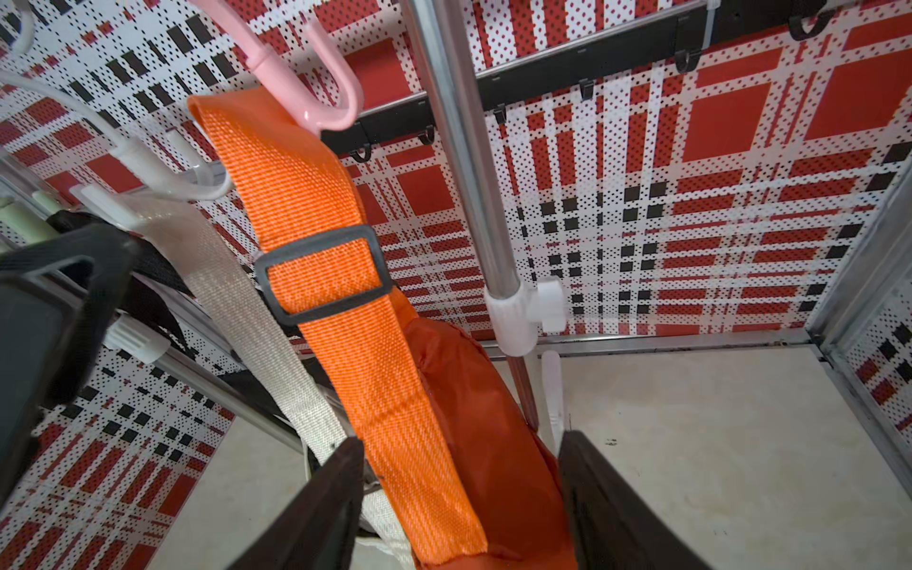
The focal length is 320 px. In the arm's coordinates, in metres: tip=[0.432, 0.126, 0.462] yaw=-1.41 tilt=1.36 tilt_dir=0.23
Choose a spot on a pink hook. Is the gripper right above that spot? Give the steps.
Pink hook: pixel (318, 117)
Where the gripper would land: below the image
Offset right in the image ≈ -0.043 m
Offset up in the image ≈ 0.112 m
Image right, in the arm's axes = (cos(yaw), sin(yaw)) = (cos(-1.41), sin(-1.41)) = (0.160, -0.987)
Image up, in the arm's axes = (-sin(yaw), cos(yaw)) = (0.987, 0.160)
Move = offset right * image right + offset up * image up = -0.043 * (0.160, -0.987) + 0.112 * (0.987, 0.160) = (0.104, 0.060) m
Goal = tip + move = (0.432, 0.126) + (0.104, 0.060) = (0.536, 0.186) m
Length of the move = sqrt(0.104^2 + 0.060^2) = 0.120 m
Lined up (within 0.02 m)? 0.120 >= 0.02, so no
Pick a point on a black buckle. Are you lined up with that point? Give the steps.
Black buckle: pixel (321, 242)
Where the gripper would land: below the image
Offset right in the image ≈ -0.046 m
Offset up in the image ≈ 0.068 m
Image right, in the arm's axes = (cos(yaw), sin(yaw)) = (cos(-1.41), sin(-1.41)) = (0.160, -0.987)
Image up, in the arm's axes = (-sin(yaw), cos(yaw)) = (0.987, 0.160)
Move = offset right * image right + offset up * image up = -0.046 * (0.160, -0.987) + 0.068 * (0.987, 0.160) = (0.060, 0.056) m
Goal = tip + move = (0.432, 0.126) + (0.060, 0.056) = (0.492, 0.182) m
Length of the move = sqrt(0.060^2 + 0.056^2) = 0.082 m
Lined up (within 0.02 m)? 0.082 >= 0.02, so no
